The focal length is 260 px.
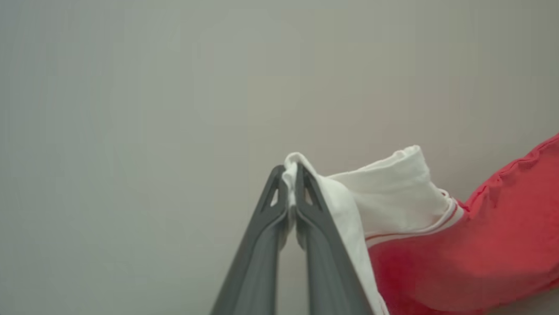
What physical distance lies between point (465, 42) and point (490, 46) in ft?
0.168

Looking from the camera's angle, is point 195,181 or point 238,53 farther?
point 195,181

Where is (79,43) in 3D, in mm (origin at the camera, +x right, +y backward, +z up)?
(-224, -281, 129)

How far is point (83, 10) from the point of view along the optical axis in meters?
0.271

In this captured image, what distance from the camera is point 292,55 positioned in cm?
32.1

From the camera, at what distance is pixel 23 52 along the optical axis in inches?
10.84

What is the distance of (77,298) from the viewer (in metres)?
0.419

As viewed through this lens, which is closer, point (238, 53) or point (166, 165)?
point (238, 53)

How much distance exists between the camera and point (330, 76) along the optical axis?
36.7 centimetres

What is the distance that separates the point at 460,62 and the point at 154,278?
0.632 metres

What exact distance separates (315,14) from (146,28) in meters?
0.199

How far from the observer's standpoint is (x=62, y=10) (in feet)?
0.879

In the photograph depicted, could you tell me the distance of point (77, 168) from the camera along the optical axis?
12.79 inches

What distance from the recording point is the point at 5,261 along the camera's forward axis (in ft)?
1.176

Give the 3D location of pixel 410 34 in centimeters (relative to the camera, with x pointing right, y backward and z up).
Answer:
(20.2, -38.4, 18.9)

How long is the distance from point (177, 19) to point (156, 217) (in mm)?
280

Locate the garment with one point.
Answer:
[512, 238]
